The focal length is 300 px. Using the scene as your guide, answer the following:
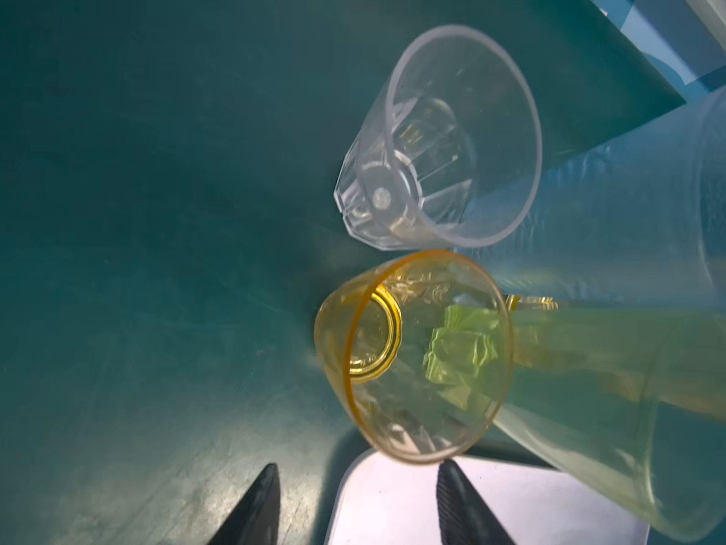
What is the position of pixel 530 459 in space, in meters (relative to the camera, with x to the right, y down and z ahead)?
(0.152, 0.159, 0.267)

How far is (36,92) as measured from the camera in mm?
146

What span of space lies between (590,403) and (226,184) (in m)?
0.199

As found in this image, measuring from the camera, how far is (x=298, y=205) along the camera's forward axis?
0.192 m

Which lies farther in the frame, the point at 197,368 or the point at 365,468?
the point at 365,468

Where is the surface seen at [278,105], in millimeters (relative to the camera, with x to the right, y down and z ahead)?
(-51, -92, 190)

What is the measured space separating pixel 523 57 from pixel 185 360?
334 mm

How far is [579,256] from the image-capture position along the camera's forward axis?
146mm

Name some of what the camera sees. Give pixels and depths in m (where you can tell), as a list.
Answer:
- counter (118, 237): 0.155 m
- short amber glass (415, 353)

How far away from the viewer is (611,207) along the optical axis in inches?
5.17

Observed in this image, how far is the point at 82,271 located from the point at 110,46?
10.5 centimetres

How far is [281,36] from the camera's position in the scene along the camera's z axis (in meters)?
0.192

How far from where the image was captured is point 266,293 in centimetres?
18.2

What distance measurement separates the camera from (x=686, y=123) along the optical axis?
0.122 m

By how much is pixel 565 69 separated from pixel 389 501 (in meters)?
0.371

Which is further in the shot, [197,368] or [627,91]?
[627,91]

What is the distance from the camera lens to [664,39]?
328 millimetres

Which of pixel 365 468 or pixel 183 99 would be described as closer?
pixel 183 99
